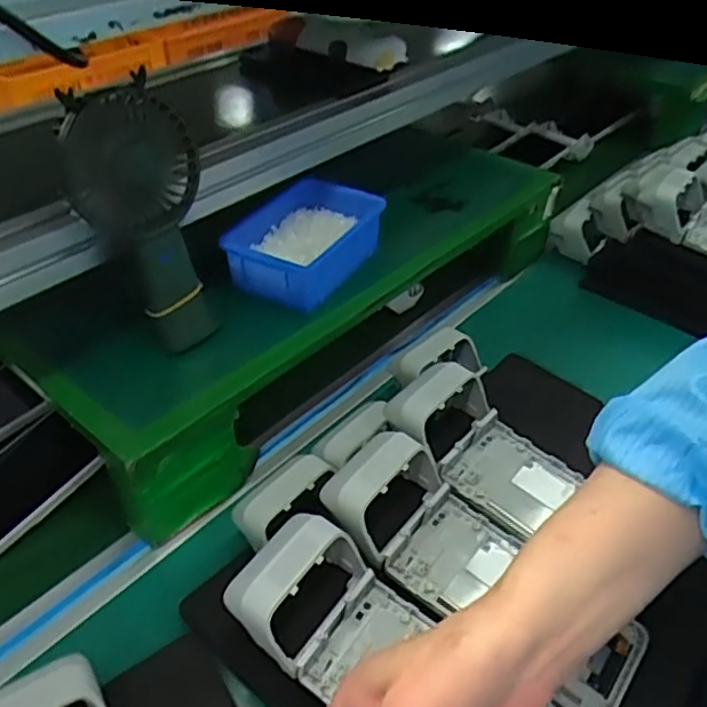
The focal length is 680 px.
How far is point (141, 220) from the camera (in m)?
0.476
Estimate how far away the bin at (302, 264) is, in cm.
63.0
